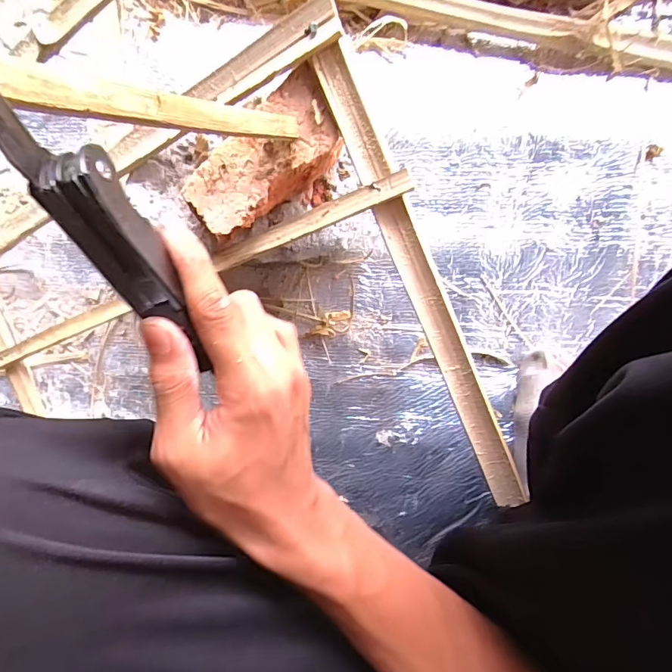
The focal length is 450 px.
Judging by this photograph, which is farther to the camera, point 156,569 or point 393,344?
point 393,344

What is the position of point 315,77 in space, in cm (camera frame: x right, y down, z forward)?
(-1.5, -18.6, 32.3)

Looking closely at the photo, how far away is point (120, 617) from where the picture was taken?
208 mm

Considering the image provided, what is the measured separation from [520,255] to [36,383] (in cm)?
57.0

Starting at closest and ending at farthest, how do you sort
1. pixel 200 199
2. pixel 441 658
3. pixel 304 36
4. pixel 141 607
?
pixel 141 607 → pixel 441 658 → pixel 304 36 → pixel 200 199

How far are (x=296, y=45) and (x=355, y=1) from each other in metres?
0.201

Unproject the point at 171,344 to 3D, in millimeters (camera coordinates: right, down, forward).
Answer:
(-76, 4, 207)

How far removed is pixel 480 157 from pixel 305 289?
0.728ft

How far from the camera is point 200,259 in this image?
8.10 inches

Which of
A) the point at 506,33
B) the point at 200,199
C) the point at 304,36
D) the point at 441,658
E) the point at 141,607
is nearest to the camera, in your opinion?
the point at 141,607

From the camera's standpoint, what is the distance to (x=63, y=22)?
369 mm

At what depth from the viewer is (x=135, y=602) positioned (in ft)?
0.696

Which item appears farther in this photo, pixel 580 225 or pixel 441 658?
pixel 580 225

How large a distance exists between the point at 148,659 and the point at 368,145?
12.99 inches

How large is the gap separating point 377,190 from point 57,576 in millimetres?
288

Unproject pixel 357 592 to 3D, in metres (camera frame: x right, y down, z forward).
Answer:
(0.012, 0.137, 0.241)

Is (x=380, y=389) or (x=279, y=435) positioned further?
(x=380, y=389)

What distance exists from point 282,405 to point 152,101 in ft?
0.516

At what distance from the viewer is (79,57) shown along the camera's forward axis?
1.637 feet

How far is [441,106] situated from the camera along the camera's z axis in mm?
447

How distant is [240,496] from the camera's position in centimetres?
22.7

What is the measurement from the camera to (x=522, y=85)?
44.0cm

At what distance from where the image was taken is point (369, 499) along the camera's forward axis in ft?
1.669
